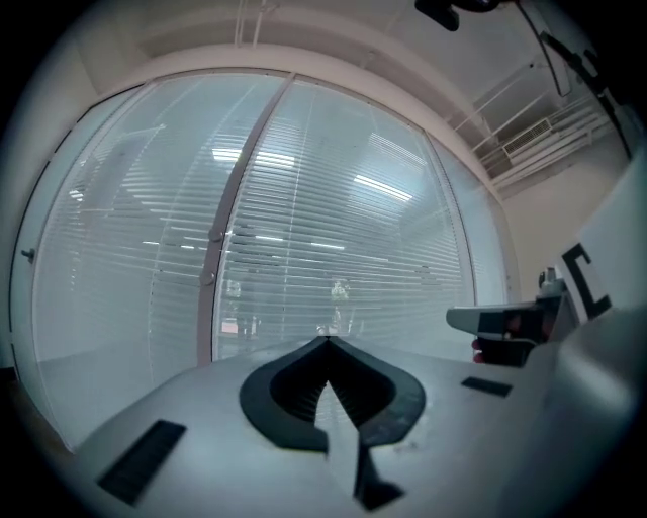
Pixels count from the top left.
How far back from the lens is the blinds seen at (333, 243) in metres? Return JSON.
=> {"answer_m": 0.429}
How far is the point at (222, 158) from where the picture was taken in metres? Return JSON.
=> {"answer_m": 0.369}
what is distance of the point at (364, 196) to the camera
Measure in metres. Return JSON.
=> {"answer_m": 0.508}
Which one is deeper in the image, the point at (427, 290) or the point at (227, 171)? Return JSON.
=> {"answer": "point at (427, 290)"}
